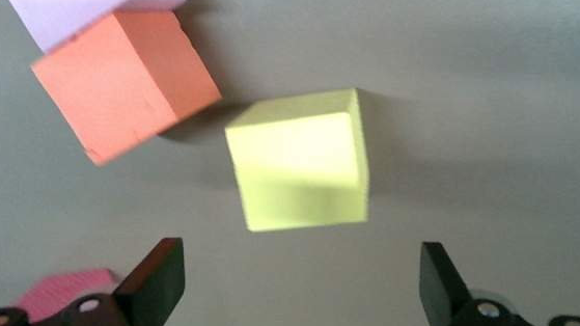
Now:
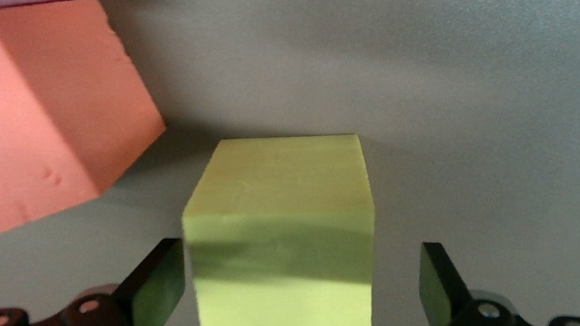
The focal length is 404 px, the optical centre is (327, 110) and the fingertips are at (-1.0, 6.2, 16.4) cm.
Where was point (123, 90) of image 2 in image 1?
[191, 67]
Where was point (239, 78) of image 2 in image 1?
[267, 56]
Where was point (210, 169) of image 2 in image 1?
[247, 112]
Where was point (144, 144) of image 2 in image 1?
[206, 100]
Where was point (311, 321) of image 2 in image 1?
[319, 206]
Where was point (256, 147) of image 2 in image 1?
[281, 101]
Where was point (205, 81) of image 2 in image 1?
[245, 60]
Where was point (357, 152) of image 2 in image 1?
[350, 95]
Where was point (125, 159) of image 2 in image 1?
[193, 105]
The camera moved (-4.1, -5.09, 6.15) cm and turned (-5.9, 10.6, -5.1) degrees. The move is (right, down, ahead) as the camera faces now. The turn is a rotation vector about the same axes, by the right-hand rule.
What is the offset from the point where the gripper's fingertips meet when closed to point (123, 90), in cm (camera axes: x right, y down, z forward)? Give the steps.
Same point in image 1: (191, 67)
Lens distortion: small
Corrected for the turn = (191, 67) rotated by (5.9, -10.6, 5.1) degrees = (105, 2)
Disparity in y = 2 - 90 = -88 px
Pixels from centre = 2 - 110 = -108 px
Depth = (focal length × move down - pixels from centre × move ahead) / disparity = (404 × (-5.09) - (-108) × 6.15) / (-88) = (-2056.36 - (-664.2)) / (-88) = -1392.16 / (-88) = 15.8 cm
Right of the camera = (x - centre x) × depth / focal length = (123 - 327) × 15.8 / 404 = -8.0 cm
Down from the camera = (y - centre y) × depth / focal length = (90 - 110) × 15.8 / 404 = -0.8 cm
From the fingertips = (right, down, depth) - fingertips = (-8.0, -0.8, 15.8) - (-1.0, 6.2, 16.4) = (-7.0, -7.0, -0.6) cm
Between the fingers? no
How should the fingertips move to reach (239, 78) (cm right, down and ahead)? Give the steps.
Same point in image 1: (267, 56)
Lens distortion: small
Corrected for the turn = (267, 56) rotated by (5.9, -10.6, 5.1) degrees = (193, 0)
Disparity in y = 0 - 78 = -78 px
Pixels from centre = 0 - 110 = -110 px
Depth = (focal length × move down - pixels from centre × move ahead) / disparity = (404 × (-5.09) - (-110) × 6.15) / (-78) = (-2056.36 - (-676.5)) / (-78) = -1379.86 / (-78) = 17.7 cm
Right of the camera = (x - centre x) × depth / focal length = (239 - 327) × 17.7 / 404 = -3.9 cm
Down from the camera = (y - centre y) × depth / focal length = (78 - 110) × 17.7 / 404 = -1.4 cm
From the fingertips = (right, down, depth) - fingertips = (-3.9, -1.4, 17.7) - (-1.0, 6.2, 16.4) = (-2.9, -7.6, 1.3) cm
Between the fingers? no
